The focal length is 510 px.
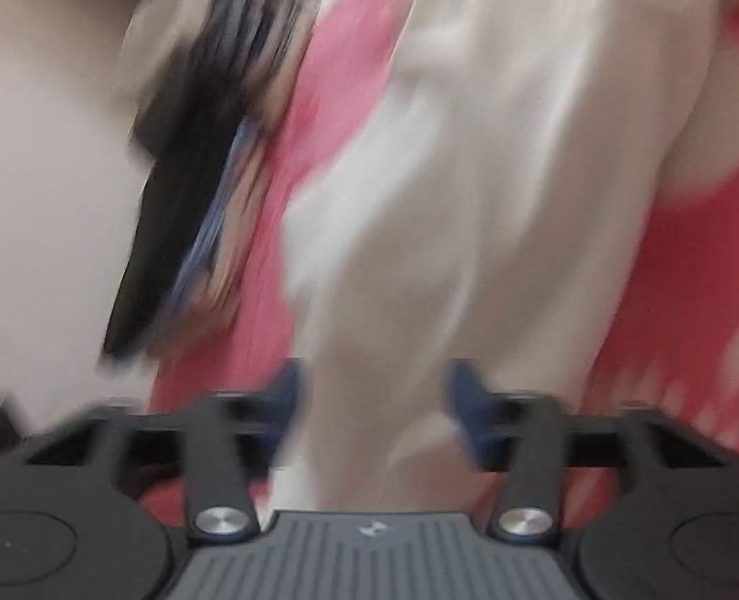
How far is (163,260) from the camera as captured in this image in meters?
0.530

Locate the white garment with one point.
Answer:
[502,158]

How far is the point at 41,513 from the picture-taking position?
0.177ft

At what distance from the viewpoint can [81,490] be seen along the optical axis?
0.200ft

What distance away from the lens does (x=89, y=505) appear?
2.27 inches
